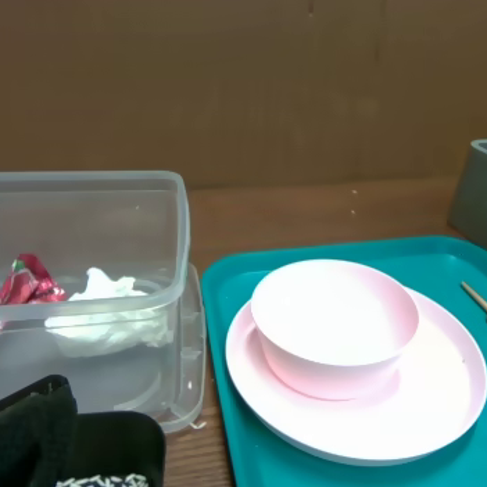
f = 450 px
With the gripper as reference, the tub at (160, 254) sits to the left.
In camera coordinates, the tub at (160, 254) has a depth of 16.3 in.
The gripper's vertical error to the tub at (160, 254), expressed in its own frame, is 4.7 in down.
